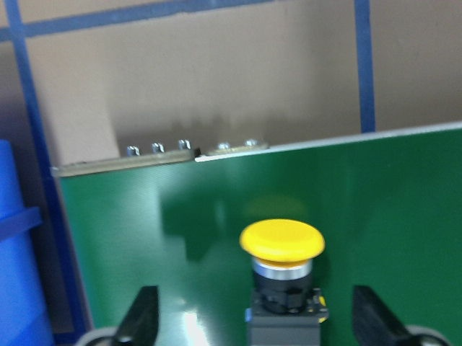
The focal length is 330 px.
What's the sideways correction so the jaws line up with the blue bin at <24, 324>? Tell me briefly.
Approximately 16.5 centimetres left.

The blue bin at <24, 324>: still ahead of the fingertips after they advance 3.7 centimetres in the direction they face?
Yep.

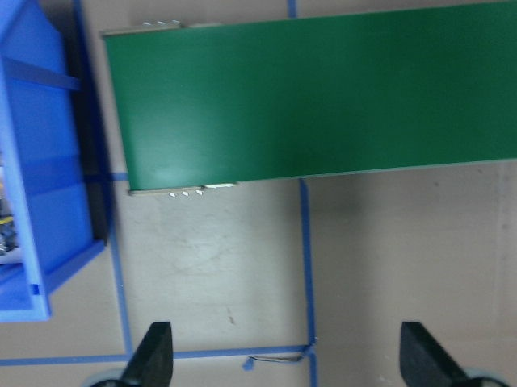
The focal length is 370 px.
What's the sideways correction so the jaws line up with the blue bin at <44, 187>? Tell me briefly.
Approximately 22.3 centimetres left.

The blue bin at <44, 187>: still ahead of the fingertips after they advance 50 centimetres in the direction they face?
Nope.

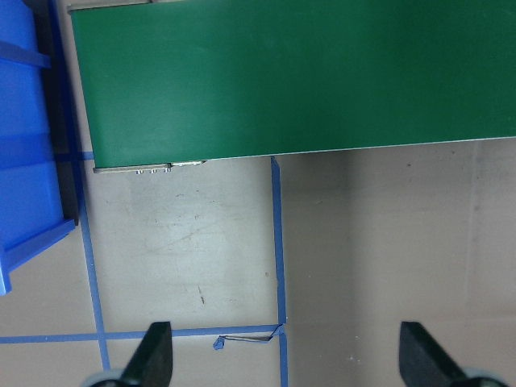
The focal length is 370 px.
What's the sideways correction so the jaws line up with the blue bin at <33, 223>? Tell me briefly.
Approximately 25.5 centimetres left.

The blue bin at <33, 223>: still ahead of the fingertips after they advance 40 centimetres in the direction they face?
Nope.

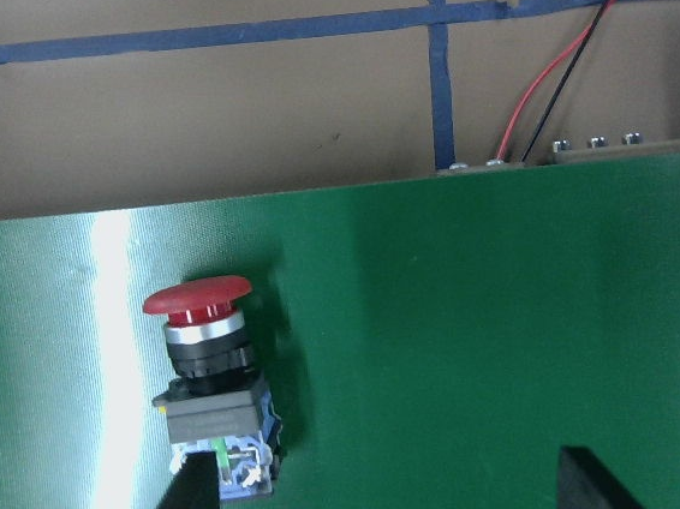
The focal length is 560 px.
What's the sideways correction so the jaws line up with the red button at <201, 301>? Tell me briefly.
Approximately 6.4 centimetres left.

